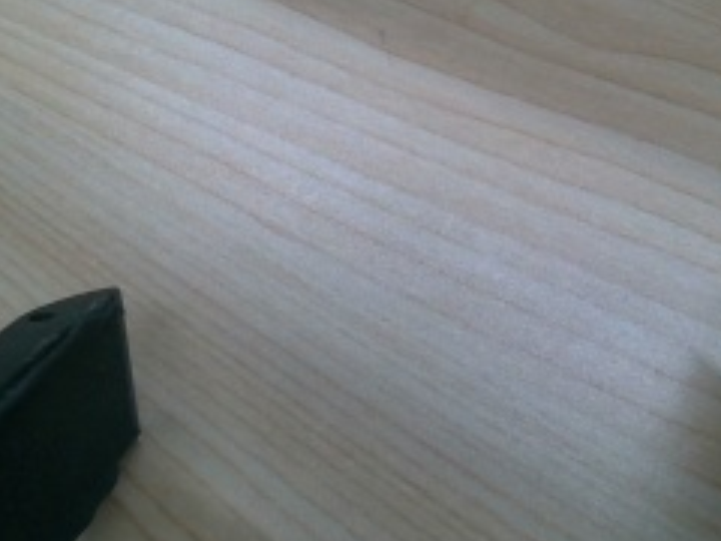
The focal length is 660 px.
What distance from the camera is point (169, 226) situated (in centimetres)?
11.3

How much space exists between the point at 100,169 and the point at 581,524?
0.098 m

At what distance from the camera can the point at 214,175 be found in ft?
0.384

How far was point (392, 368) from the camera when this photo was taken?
100 mm

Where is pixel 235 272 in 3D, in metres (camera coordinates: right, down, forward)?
(-0.020, 0.000, 0.109)

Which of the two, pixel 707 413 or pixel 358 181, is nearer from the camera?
pixel 707 413

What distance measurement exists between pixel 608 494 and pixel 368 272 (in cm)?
4.9

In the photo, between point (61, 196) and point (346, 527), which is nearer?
point (346, 527)

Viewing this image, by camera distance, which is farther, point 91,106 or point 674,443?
point 91,106

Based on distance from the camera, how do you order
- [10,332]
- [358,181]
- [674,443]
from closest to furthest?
[10,332]
[674,443]
[358,181]

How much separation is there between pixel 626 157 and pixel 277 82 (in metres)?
0.067

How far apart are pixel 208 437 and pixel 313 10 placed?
0.287 feet

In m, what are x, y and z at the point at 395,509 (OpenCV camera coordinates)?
(0.005, 0.033, 0.091)

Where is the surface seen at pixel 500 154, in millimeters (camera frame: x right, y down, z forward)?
(25, -21, 117)

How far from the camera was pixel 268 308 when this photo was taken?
10.6 centimetres

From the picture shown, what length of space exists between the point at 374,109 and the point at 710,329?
0.069 meters

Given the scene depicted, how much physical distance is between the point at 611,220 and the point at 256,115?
67 mm

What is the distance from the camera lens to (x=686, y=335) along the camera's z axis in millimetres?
100

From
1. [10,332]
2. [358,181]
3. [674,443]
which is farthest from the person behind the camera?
[358,181]

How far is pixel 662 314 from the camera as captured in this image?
0.102 meters

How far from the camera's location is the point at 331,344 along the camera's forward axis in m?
0.103

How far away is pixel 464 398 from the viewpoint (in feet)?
0.321

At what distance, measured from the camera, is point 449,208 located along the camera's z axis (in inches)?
4.42
